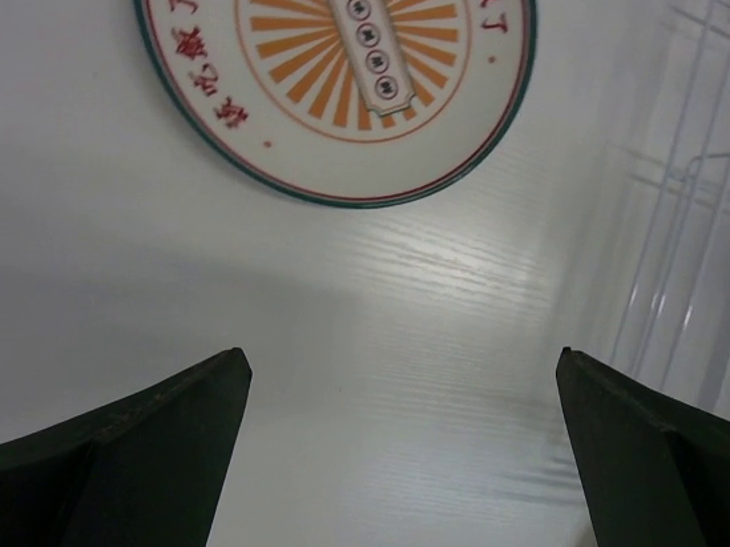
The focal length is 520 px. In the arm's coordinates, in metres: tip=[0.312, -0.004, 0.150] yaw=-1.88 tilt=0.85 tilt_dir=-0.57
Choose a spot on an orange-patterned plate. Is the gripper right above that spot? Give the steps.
Orange-patterned plate: at (331, 69)
Going straight down, the gripper lands at: (336, 313)
Offset right in the picture ≈ -0.001 m
Offset up in the picture ≈ 0.129 m
Picture right, in the arm's axes = (cos(yaw), sin(yaw)) = (cos(-1.88), sin(-1.88)) = (-0.304, -0.953)
Picture up, in the arm's axes = (-sin(yaw), cos(yaw)) = (0.953, -0.304)
Move = offset right * picture right + offset up * picture up = -0.001 * (-0.304, -0.953) + 0.129 * (0.953, -0.304) = (0.123, -0.038) m
Goal = tip + move = (0.312, -0.004) + (0.123, -0.038) = (0.435, -0.042) m
Length of the move = sqrt(0.123^2 + (-0.038)^2) = 0.129 m
Lined up (within 0.02 m)? 0.129 >= 0.02, so no
